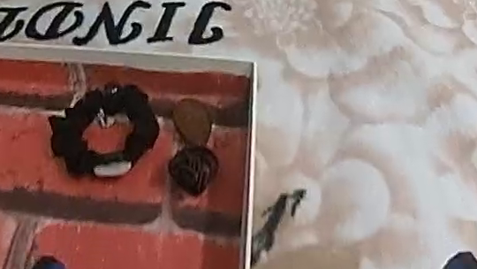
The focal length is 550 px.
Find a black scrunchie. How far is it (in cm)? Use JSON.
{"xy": [106, 100], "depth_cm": 33.5}
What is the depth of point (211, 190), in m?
0.309
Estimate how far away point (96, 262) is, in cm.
27.0
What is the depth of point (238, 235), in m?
0.288
